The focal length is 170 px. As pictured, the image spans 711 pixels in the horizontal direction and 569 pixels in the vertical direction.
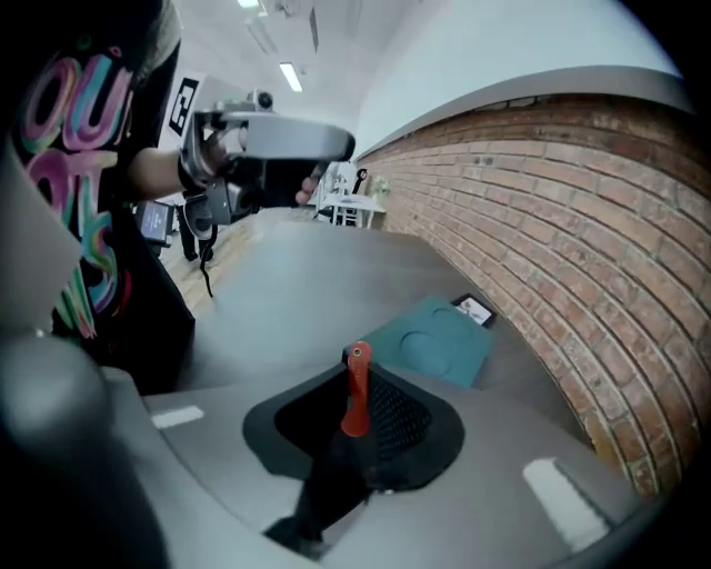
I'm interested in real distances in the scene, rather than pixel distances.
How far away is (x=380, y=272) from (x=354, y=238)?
11.56 inches

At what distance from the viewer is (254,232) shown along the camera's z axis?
256.1 centimetres

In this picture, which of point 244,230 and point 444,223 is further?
point 244,230

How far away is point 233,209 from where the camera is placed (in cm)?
13.4

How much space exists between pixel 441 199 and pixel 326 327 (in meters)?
0.823

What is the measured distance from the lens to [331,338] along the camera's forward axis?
11.74 inches

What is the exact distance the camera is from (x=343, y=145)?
9.6 cm

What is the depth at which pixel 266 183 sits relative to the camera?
5.84 inches

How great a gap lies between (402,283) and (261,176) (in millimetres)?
433

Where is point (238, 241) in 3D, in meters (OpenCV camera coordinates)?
(-1.833, -0.601, 2.218)

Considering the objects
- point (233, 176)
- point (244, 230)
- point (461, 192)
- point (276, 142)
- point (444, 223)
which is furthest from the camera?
point (244, 230)

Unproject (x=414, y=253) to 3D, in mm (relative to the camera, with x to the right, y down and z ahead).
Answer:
(250, -117, 700)

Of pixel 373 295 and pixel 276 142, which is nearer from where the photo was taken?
pixel 276 142

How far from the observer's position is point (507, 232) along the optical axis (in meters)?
0.414

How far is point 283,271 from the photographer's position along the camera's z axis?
17.73 inches

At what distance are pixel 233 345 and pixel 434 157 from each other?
3.865 feet

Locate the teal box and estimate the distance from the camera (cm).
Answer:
(434, 340), 23.4 cm

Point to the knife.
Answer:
(356, 406)

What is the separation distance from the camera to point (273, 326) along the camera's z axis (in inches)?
11.67
